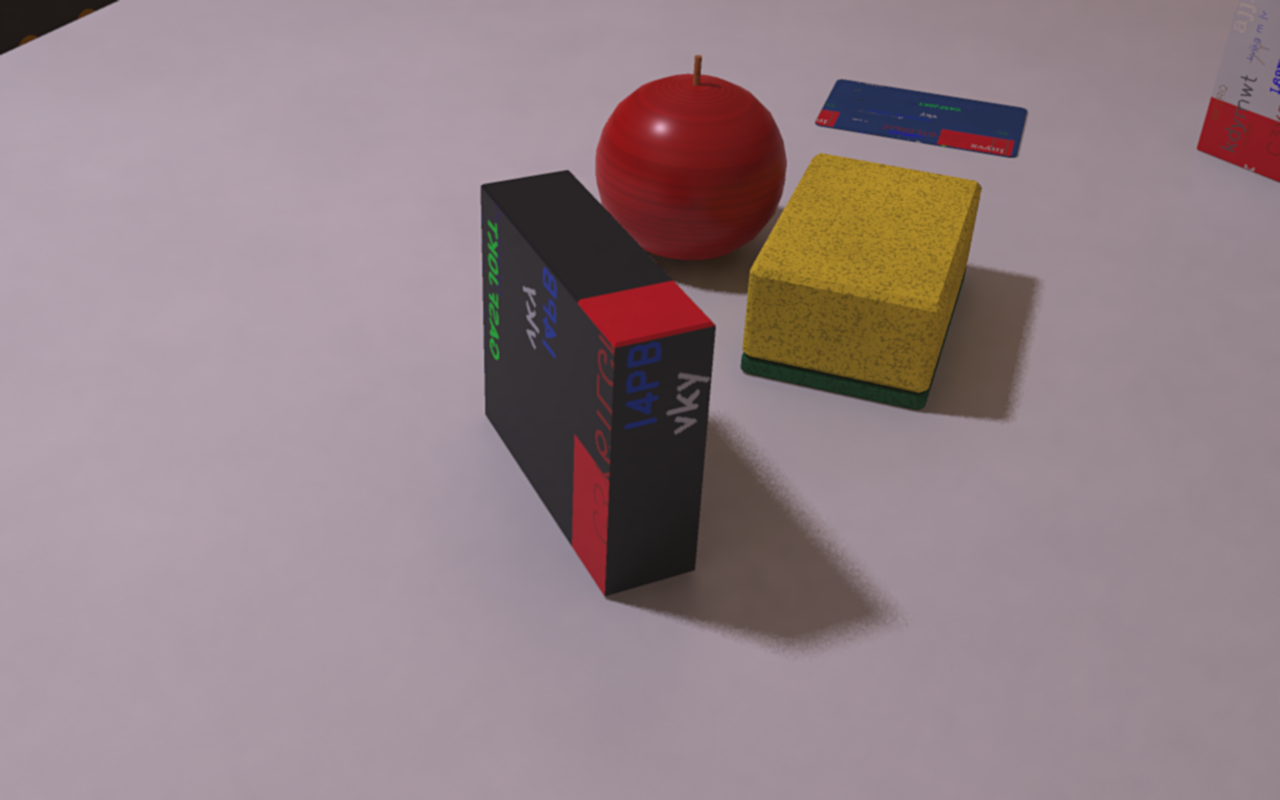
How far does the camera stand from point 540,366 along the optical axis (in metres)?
0.384

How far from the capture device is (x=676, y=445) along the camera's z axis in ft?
1.179

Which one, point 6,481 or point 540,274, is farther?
point 6,481

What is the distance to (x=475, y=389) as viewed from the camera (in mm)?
453

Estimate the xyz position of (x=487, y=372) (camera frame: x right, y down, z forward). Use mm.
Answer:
(-45, -8, 430)

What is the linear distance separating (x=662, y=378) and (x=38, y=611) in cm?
16.7

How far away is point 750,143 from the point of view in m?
0.490

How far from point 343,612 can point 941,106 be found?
0.393m

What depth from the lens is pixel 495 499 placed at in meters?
0.409

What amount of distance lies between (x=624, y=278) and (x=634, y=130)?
0.147 metres

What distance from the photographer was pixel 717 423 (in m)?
0.444

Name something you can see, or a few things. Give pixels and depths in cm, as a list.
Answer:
- box [595,377]: 34.9 cm
- card [924,118]: 63.6 cm

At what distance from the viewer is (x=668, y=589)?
382 millimetres

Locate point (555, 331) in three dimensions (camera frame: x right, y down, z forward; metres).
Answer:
(-0.021, -0.017, 0.368)

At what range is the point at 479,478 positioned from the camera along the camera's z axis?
0.417 meters

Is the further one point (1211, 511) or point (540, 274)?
point (1211, 511)

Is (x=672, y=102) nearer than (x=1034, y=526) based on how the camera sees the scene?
No
